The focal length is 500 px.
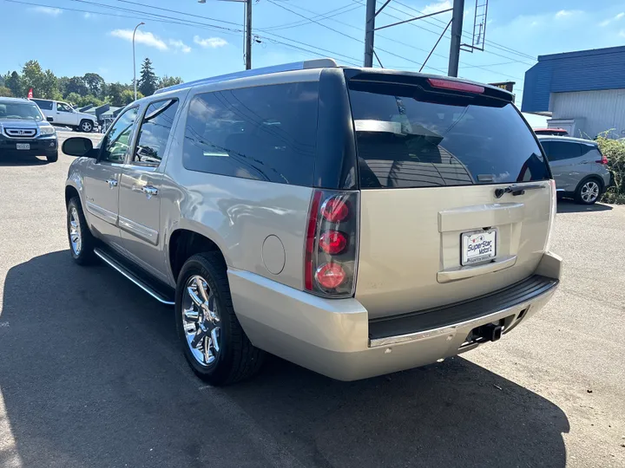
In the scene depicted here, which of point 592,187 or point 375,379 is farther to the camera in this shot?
point 592,187

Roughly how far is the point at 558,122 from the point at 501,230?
1092 inches

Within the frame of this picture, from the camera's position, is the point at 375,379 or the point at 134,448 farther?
the point at 375,379

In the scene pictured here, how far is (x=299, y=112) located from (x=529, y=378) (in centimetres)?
244

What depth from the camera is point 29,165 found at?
48.0 ft

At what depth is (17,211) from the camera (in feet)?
28.6

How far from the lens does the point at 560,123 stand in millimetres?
27141

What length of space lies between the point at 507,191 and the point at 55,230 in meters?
6.75

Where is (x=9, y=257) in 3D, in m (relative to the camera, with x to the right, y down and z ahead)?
(-3.60, 0.28, 5.99)

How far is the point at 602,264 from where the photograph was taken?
6.64m

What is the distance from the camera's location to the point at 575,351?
13.0ft

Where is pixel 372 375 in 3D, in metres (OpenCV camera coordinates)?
(0.30, 0.72, 2.54)

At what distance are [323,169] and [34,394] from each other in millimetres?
2289

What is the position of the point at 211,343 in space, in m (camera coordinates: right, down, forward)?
(-0.66, 0.71, 3.26)

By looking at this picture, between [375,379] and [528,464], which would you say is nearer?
[528,464]

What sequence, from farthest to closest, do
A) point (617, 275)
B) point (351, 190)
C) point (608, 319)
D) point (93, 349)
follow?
point (617, 275) → point (608, 319) → point (93, 349) → point (351, 190)

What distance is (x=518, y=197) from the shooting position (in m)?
3.03

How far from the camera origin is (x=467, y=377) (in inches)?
137

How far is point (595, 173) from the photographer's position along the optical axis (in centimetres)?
1202

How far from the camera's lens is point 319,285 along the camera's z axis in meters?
2.39

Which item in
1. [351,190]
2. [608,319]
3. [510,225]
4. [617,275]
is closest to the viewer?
[351,190]

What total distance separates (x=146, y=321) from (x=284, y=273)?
7.37ft

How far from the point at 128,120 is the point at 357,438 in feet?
11.5
